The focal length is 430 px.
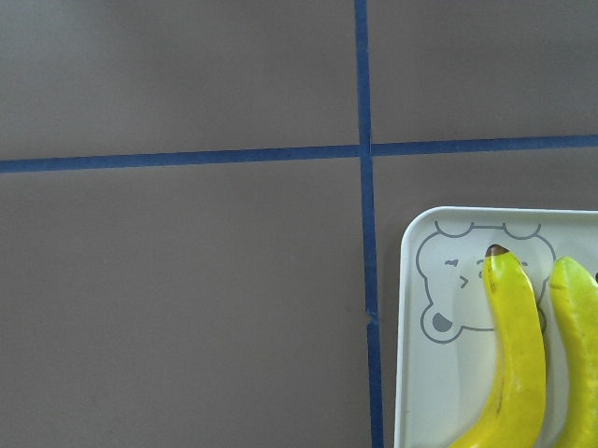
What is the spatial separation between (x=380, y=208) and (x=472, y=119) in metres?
0.103

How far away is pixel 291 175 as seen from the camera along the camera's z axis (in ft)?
1.147

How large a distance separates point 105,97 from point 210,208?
123 mm

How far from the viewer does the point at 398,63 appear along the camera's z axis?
1.146 ft

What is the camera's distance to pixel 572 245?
0.352 metres

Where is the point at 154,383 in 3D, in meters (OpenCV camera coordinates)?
(-0.117, 0.126, 0.350)

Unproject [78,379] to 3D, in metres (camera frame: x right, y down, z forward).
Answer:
(-0.177, 0.123, 0.349)

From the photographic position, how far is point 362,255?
0.351 m

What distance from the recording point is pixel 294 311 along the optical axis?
13.79 inches

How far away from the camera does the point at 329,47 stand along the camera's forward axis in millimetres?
349

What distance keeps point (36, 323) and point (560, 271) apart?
41.4 cm

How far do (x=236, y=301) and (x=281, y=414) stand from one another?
0.099 m

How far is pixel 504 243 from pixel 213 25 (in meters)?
0.292

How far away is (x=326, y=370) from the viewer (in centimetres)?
35.1

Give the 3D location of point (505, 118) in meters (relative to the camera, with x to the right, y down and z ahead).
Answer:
(0.167, -0.088, 0.351)

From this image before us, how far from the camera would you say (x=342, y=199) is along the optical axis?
0.350 metres

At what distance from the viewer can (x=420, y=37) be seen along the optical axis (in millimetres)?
349

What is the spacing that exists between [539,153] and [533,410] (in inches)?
7.82
